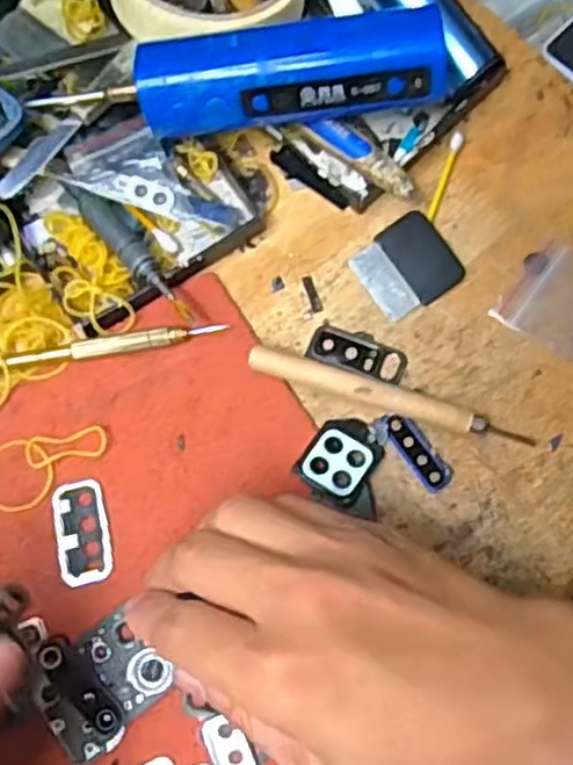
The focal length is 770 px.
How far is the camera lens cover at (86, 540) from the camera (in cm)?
32.1
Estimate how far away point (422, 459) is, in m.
0.331
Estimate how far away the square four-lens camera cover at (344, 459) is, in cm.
32.9
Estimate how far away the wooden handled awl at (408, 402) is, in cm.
33.3
